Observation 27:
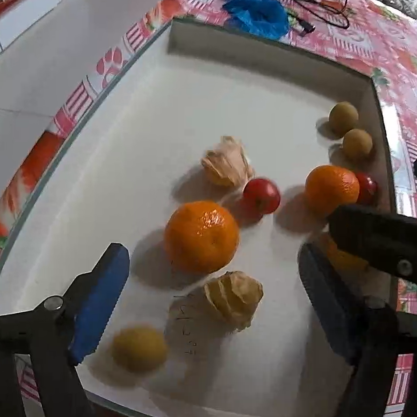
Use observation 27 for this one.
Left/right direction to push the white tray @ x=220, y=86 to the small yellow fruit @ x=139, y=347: left.
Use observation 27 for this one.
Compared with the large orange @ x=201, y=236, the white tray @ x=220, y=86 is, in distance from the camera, farther.
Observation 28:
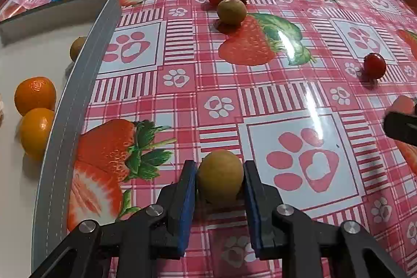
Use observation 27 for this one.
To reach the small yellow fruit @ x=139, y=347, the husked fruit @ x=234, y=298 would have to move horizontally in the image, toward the left.
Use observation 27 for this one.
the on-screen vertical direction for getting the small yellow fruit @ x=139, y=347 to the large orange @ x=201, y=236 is up
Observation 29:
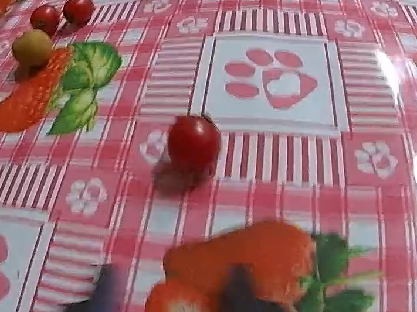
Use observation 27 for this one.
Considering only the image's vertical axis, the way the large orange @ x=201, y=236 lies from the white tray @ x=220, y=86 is down.
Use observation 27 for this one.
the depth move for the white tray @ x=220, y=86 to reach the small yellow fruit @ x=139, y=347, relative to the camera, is closer
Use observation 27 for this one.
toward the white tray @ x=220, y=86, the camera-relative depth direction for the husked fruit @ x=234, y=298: farther
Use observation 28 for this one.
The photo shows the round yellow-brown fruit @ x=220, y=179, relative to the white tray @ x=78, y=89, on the right.
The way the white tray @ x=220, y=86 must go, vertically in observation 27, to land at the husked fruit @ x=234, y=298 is down.
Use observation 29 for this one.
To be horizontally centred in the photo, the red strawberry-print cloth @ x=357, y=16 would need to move left.
